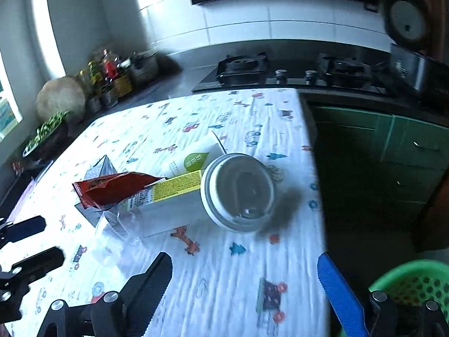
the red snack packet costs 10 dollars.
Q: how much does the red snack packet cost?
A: it costs 10 dollars.
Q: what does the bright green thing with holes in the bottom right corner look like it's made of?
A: it looks like it's made of plastic.
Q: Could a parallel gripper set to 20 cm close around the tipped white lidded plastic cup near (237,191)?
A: Yep.
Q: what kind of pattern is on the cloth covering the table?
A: small colourful cartoon animals and shapes
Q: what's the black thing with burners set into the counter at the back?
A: a gas stove
